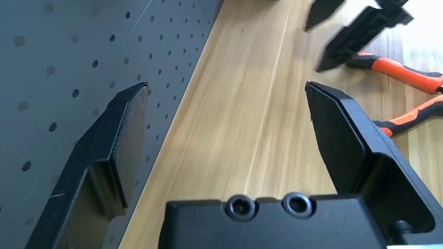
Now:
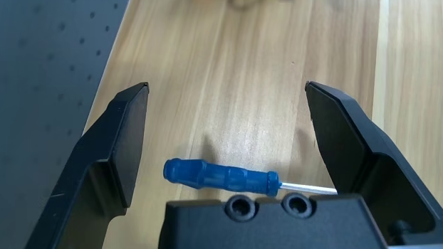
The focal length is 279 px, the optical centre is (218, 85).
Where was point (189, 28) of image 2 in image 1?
[236, 120]
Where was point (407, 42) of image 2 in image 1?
[437, 146]
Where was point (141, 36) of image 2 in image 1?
[193, 125]
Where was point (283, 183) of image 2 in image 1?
out of view
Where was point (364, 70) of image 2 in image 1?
hidden
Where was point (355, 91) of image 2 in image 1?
hidden
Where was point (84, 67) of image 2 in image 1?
[146, 149]
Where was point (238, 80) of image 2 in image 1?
[281, 172]
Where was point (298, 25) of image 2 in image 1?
hidden
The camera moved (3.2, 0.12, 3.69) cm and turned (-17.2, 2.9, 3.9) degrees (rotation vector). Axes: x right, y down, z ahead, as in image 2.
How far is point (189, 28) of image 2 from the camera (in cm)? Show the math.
Match in image 1: (236, 120)
Lens distortion: small
With the camera's turn undone = (236, 120) rotated by (17.2, -2.9, -3.9) degrees = (221, 35)
Disparity in x = 221 − 189 = 32 px
Pixels from centre = 221 − 218 = 3 px
Depth = (focal length × move right − pixels from centre × move ahead) / disparity = (279 × 3.2 − 3 × 3.69) / 32 = (892.8 − 11.07) / 32 = 881.73 / 32 = 27.6 cm
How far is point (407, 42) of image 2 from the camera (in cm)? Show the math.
Match in image 1: (437, 146)
Lens distortion: too large to triangulate
Depth ≈ 23.8 cm
